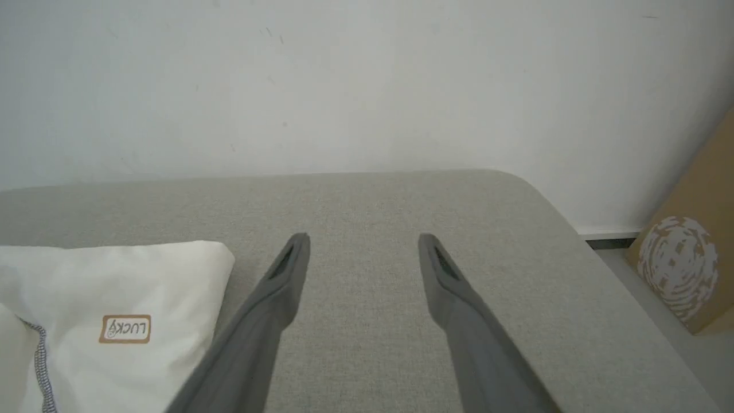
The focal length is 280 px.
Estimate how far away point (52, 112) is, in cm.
56.3
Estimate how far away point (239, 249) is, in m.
0.328
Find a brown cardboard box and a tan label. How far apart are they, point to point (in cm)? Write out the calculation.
Brown cardboard box: at (681, 250), depth ≈ 57.9 cm
Tan label: at (126, 328), depth ≈ 22.4 cm
Difference in the image plane ≈ 88.2 cm
Depth difference = 57.9 - 22.4 = 35.5 cm
Total distance = sqrt(difference in the image plane^2 + depth difference^2) = sqrt(88.2^2 + 35.5^2) = 95.1 cm
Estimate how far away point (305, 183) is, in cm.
45.7
